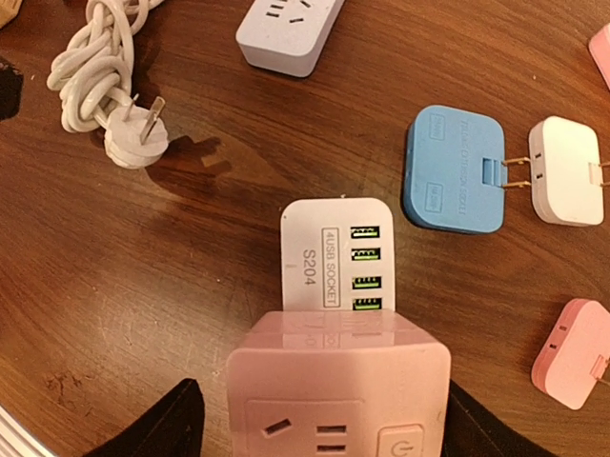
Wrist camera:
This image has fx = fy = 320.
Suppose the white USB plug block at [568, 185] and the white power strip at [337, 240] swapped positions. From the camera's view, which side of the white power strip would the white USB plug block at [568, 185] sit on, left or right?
left
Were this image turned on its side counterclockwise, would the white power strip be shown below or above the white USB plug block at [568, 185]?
below
